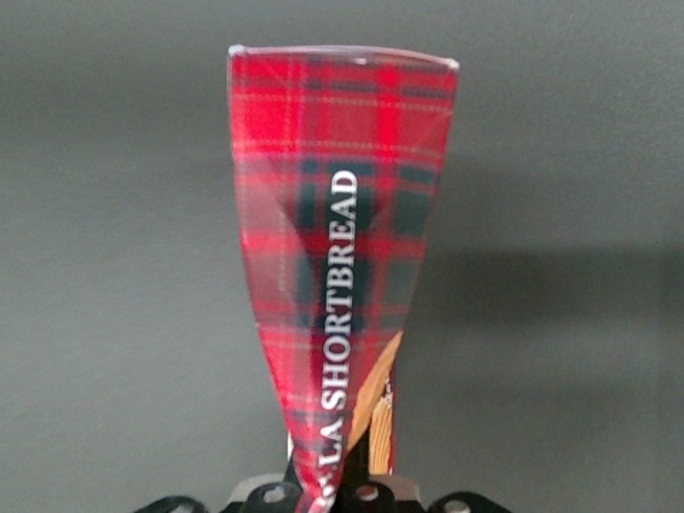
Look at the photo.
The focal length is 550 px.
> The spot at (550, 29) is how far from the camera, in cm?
23.0 cm
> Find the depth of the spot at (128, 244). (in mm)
244 mm
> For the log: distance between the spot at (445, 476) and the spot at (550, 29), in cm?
19.9 cm
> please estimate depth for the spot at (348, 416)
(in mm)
108 mm
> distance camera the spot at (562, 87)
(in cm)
23.1 cm
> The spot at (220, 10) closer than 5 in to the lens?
no
